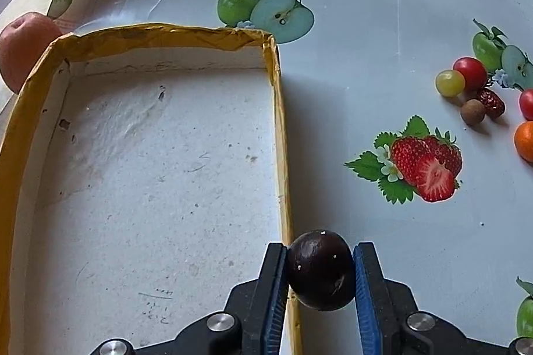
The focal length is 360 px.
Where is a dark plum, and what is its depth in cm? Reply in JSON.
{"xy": [321, 270], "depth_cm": 10.7}
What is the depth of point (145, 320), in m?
0.180
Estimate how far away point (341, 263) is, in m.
0.109
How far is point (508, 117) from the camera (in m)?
0.302
